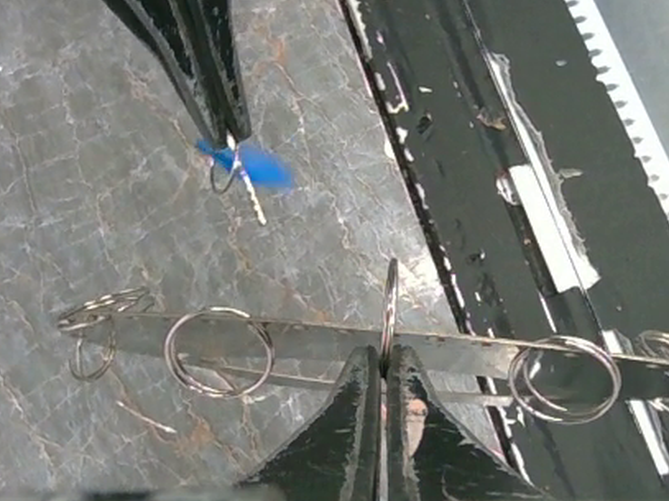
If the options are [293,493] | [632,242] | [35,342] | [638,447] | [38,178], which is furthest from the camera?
[38,178]

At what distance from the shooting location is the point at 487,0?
1.284 feet

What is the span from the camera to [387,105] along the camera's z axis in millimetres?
384

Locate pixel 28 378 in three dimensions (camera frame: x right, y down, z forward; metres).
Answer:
(-0.152, 0.065, 0.367)

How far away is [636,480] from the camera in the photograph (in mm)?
314

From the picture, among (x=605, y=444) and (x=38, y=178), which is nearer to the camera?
(x=605, y=444)

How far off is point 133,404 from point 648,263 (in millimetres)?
263

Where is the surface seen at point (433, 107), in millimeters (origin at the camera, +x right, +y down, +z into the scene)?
(53, -76, 380)

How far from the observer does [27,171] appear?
399 mm

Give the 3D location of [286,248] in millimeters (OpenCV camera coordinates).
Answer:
(-24, -1, 369)

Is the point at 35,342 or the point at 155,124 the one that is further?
the point at 155,124

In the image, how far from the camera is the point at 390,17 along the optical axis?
39.9 cm

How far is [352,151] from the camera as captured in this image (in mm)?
379

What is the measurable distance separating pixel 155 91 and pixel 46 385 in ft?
0.545

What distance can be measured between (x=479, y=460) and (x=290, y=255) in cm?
28.3

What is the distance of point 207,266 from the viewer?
0.371 metres

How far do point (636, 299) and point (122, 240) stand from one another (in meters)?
0.263

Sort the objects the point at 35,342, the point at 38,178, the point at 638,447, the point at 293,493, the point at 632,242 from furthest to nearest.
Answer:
the point at 38,178, the point at 35,342, the point at 632,242, the point at 638,447, the point at 293,493

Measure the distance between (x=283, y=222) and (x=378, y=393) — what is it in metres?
0.258

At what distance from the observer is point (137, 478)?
34.6cm

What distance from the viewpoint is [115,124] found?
40.1cm

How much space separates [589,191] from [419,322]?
0.110m

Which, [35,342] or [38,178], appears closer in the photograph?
[35,342]
